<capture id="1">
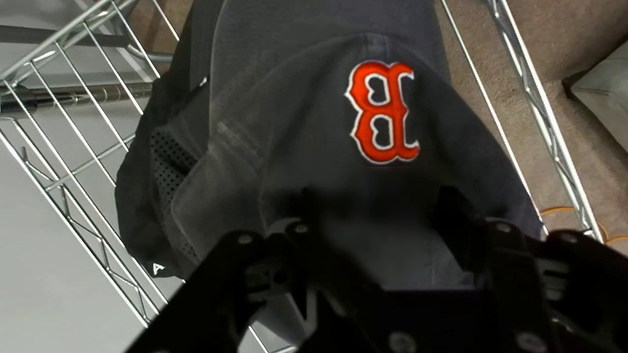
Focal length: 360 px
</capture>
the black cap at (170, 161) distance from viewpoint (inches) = 9.2
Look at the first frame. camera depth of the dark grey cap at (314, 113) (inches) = 6.8
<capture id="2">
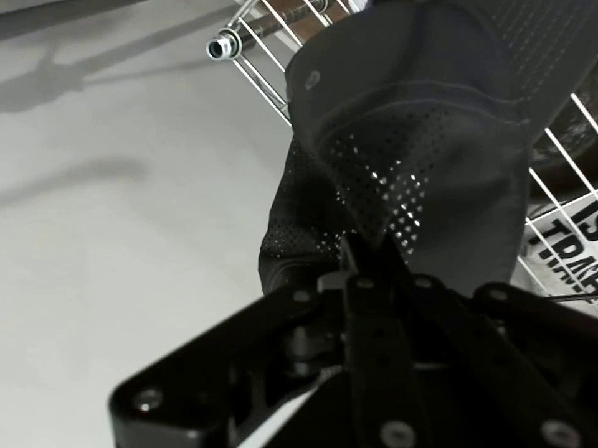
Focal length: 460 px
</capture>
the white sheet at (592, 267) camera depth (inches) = 28.3
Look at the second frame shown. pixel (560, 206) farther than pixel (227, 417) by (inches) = 23.4
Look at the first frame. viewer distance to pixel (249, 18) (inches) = 7.6
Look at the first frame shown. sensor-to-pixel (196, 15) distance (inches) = 9.1
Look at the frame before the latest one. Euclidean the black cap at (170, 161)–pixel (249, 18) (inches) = 4.1
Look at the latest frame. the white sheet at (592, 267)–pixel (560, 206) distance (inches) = 4.8
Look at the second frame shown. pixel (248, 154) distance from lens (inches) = 35.8
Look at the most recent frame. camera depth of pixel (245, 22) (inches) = 17.4
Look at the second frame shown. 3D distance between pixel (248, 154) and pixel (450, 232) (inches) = 30.3
